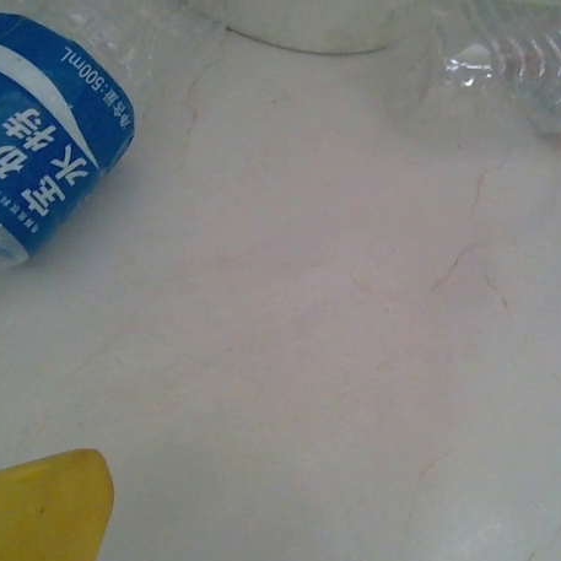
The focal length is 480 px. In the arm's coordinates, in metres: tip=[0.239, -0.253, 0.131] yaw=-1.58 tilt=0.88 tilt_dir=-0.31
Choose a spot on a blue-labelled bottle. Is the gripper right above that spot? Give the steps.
Blue-labelled bottle: pixel (26, 134)
Where the gripper would land: (253, 480)
Error right in the picture ≈ -0.088 m
Error up in the picture ≈ 0.098 m
Picture right, in the arm's axes = (cos(yaw), sin(yaw)) = (cos(-1.58), sin(-1.58)) = (-0.009, -1.000)
Picture up, in the arm's axes = (-sin(yaw), cos(yaw)) = (1.000, -0.009)
Move = error right * picture right + error up * picture up = -0.088 * (-0.009, -1.000) + 0.098 * (1.000, -0.009) = (0.099, 0.087) m
Target = tip + move = (0.239, -0.253) + (0.099, 0.087) = (0.338, -0.166) m
Distance to move = sqrt(0.099^2 + 0.087^2) = 0.132 m
Lined up (within 0.02 m)? 0.132 >= 0.02, so no
